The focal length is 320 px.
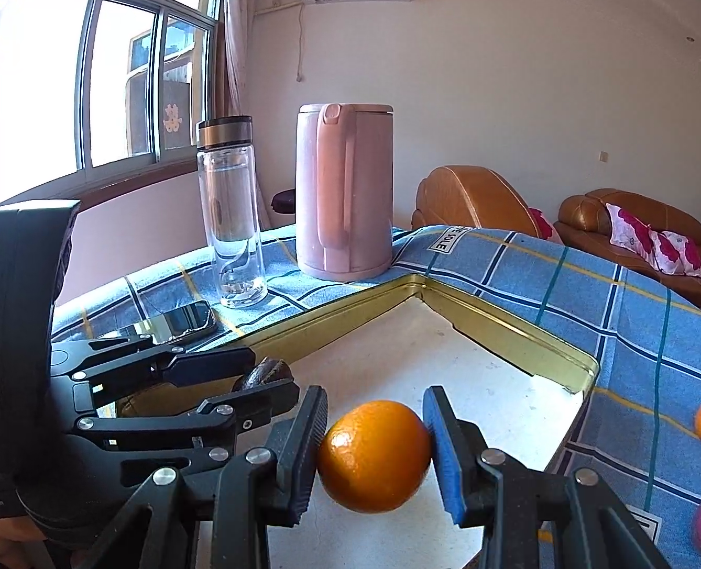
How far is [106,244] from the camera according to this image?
3.463 feet

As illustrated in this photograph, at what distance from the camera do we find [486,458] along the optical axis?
0.067 m

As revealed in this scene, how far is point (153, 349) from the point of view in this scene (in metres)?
0.150

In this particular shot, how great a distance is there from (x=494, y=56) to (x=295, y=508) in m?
2.746

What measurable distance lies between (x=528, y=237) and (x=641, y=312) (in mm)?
185

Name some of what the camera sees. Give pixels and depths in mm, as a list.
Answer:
- orange (374, 455): 82 mm
- mangosteen (263, 373): 164 mm

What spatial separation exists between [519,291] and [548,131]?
2.479 m

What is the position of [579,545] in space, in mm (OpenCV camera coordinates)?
(46, 52, 36)

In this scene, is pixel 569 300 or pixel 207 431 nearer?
pixel 207 431

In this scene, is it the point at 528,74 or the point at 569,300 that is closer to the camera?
the point at 569,300

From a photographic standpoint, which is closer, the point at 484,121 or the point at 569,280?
the point at 569,280

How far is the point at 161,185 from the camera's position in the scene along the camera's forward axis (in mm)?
1347

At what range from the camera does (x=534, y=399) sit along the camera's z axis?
20.8cm

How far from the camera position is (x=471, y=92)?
198.8 cm

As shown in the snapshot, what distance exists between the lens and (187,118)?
5.741ft

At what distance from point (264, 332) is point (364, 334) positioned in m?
0.096

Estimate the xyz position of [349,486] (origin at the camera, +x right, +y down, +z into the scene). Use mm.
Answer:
(-1, 57, 79)

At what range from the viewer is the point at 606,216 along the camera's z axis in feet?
5.888
